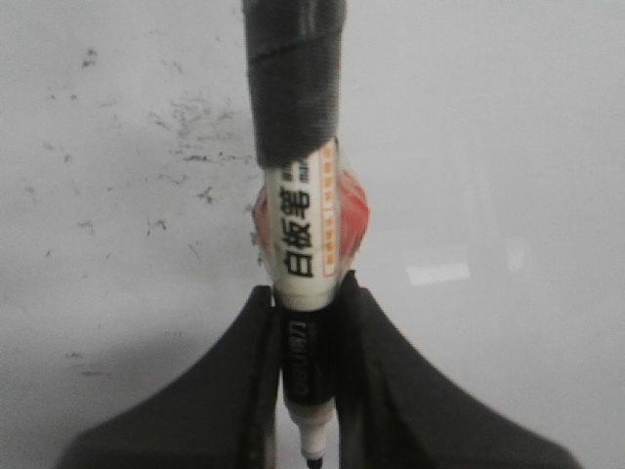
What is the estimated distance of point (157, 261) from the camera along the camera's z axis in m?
0.212

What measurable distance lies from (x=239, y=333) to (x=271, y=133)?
41 mm

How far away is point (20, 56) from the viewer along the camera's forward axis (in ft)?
0.566

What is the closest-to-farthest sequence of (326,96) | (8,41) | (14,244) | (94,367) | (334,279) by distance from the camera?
(326,96), (334,279), (8,41), (14,244), (94,367)

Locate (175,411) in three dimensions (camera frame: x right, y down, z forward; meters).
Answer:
(-0.019, 0.027, 0.066)

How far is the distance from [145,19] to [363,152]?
98 mm

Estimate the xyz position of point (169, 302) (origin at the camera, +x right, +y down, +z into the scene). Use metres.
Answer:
(-0.066, 0.041, 0.220)

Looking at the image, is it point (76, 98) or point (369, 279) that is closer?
point (76, 98)

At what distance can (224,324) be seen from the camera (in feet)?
0.748

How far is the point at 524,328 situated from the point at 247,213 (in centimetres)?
15.6

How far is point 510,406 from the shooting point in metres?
0.268

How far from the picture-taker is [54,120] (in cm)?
18.3

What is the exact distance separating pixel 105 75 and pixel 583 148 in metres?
0.202

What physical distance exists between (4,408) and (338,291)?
206 millimetres

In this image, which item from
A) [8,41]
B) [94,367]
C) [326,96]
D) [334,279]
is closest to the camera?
[326,96]

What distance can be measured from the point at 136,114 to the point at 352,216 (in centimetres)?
11.2

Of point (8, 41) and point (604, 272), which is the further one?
point (604, 272)

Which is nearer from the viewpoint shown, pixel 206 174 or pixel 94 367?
pixel 206 174

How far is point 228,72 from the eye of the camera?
18.4 cm

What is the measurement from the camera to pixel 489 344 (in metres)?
0.251

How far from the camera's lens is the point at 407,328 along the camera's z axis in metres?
0.242

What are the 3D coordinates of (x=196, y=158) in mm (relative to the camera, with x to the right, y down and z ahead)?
(-48, -22, 196)

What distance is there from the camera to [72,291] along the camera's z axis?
0.213 m
